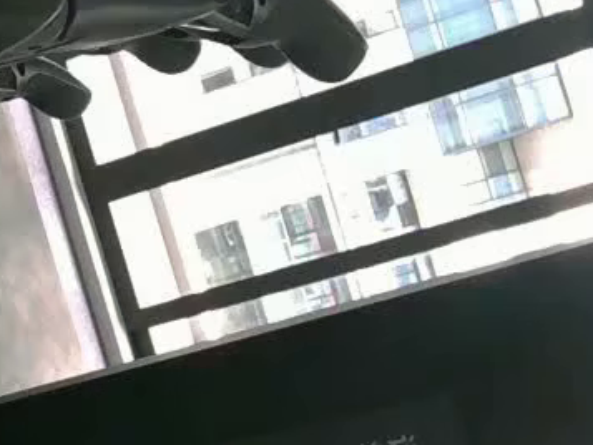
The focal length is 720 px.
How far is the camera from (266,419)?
25.1 centimetres

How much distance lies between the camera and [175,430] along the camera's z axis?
0.255 m

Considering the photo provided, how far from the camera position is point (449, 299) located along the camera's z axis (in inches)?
9.55

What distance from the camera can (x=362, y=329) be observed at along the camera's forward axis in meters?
0.246

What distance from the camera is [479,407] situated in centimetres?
24.3

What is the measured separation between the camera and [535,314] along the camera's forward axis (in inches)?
9.48

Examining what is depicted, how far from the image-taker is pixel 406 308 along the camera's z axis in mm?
244

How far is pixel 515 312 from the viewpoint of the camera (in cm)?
24.1

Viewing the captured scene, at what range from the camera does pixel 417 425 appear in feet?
0.805
